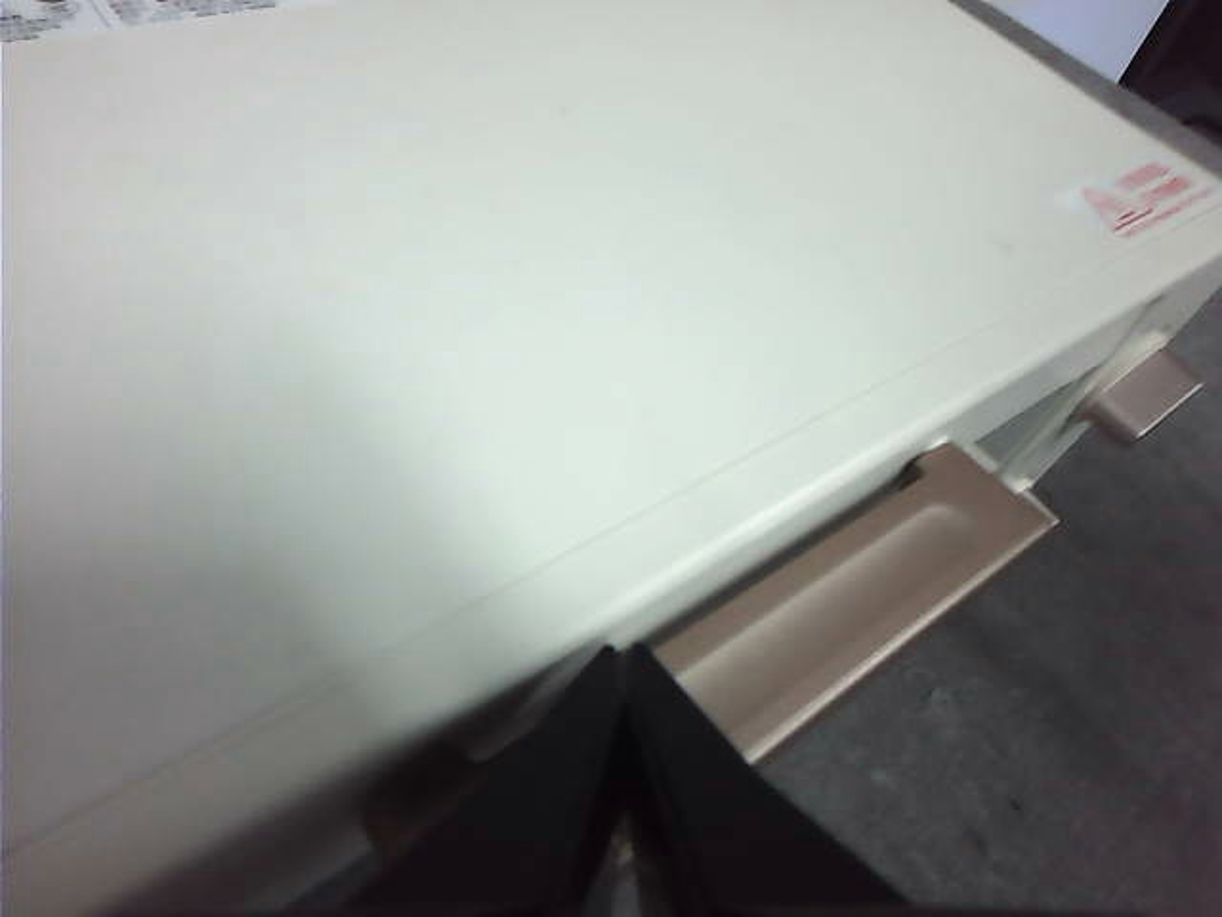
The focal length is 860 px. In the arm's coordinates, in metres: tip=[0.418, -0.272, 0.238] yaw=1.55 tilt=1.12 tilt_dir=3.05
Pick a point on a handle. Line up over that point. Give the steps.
Handle: pixel (869, 593)
Where the gripper would land: (632, 668)
Gap right in the picture: about 0.044 m
Gap up in the picture: about 0.026 m
Picture right, in the arm's axes = (cos(yaw), sin(yaw)) = (cos(1.55), sin(1.55)) = (0.021, 1.000)
Picture up, in the arm's axes = (-sin(yaw), cos(yaw)) = (-1.000, 0.021)
Move = gap right * picture right + gap up * picture up = 0.044 * (0.021, 1.000) + 0.026 * (-1.000, 0.021) = (-0.025, 0.045) m
Goal = tip + move = (0.418, -0.272) + (-0.025, 0.045) = (0.393, -0.227) m
Length of the move = sqrt((-0.025)^2 + 0.045^2) = 0.051 m
Lined up before moving (within 0.02 m)? 0.051 >= 0.02, so no
